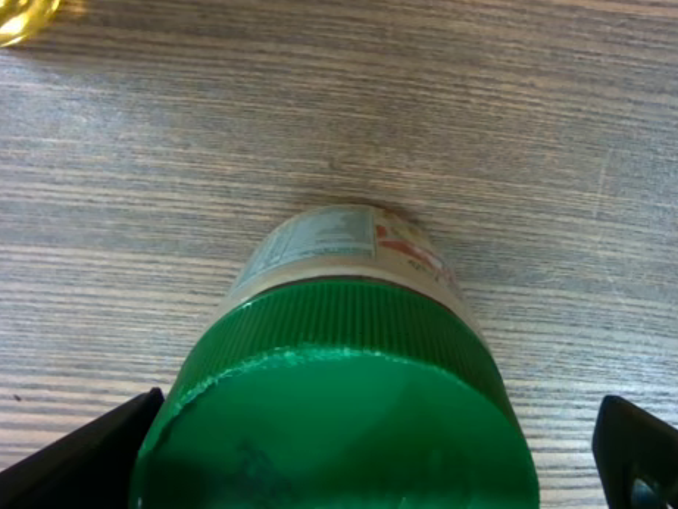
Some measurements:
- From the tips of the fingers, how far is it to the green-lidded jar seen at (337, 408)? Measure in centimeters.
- 2.8 cm away.
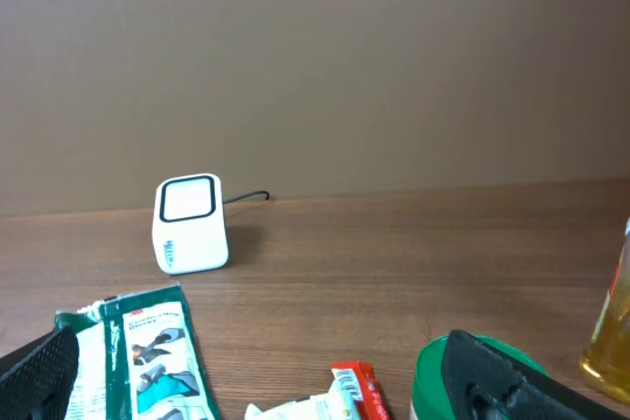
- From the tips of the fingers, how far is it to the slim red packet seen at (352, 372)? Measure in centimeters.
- 23.2 cm away.
